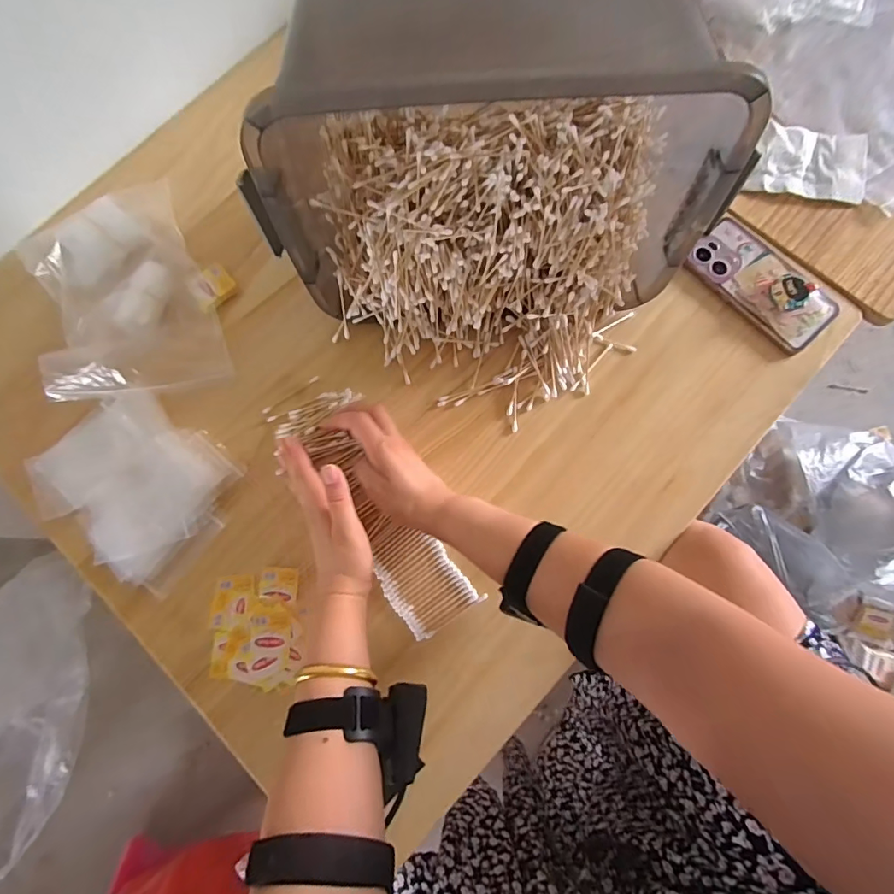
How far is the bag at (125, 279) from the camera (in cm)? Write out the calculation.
Opposite edges: (106, 194), (153, 390)
Actual size ~ 22.3 cm
Size in the image = sqrt((153 - 106)**2 + (390 - 194)**2) = 202 px
Focal length ~ 480 px
Depth = focal length * actual size / size in the image = 480 * 22.3 / 202 = 53.0 cm
